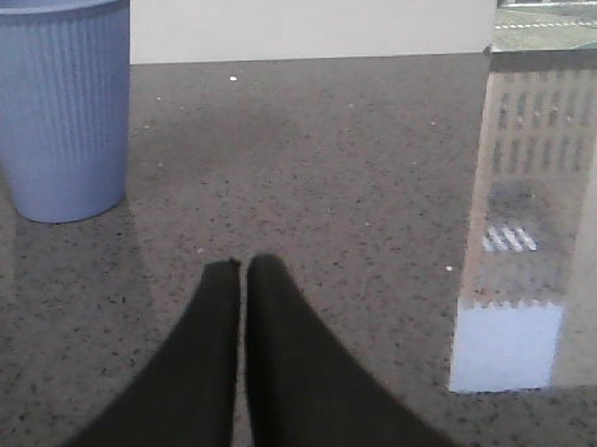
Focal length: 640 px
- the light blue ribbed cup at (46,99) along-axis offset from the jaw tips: 0.17 metres
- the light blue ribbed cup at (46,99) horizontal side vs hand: Left
